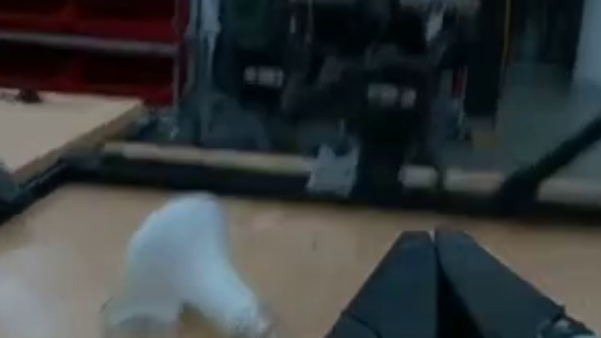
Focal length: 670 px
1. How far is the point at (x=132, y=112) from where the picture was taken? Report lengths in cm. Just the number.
114
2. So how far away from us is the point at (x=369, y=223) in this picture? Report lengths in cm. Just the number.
72
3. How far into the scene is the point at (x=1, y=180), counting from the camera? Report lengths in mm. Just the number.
693
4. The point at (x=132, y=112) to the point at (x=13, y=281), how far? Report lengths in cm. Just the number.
63
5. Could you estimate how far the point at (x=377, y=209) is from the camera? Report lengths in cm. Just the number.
76
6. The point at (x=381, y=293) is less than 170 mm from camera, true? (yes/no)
Yes.
